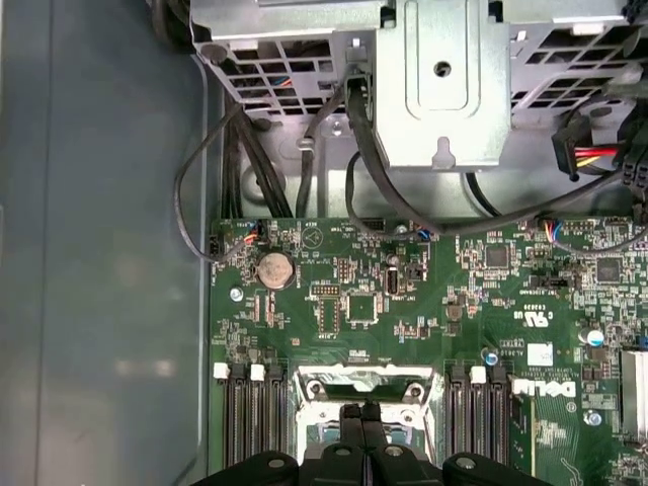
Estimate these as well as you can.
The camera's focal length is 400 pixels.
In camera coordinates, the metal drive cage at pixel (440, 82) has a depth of 14 centimetres.
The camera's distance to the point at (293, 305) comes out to 23 centimetres.
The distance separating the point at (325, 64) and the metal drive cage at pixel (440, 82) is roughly 6 centimetres.
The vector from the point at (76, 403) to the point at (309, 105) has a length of 18 centimetres.
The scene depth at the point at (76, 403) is 13 centimetres.
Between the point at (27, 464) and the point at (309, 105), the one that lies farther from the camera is the point at (309, 105).
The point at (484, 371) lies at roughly 20 centimetres from the camera.
